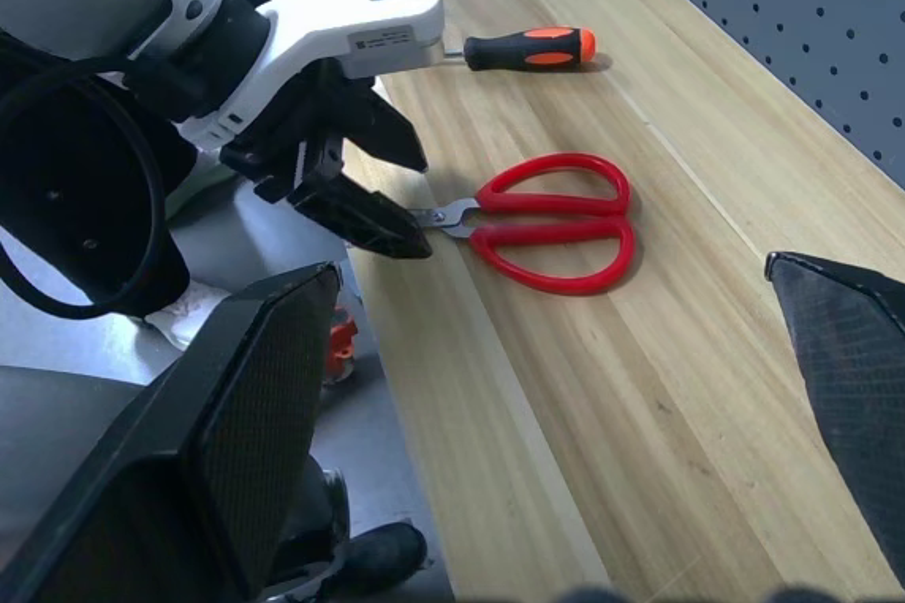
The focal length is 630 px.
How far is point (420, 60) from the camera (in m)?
0.237
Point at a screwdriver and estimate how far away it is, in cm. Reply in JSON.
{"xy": [549, 48], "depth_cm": 40.3}
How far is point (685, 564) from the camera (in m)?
0.228
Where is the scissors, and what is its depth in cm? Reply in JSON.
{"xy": [609, 222], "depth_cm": 32.1}
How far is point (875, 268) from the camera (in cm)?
30.5
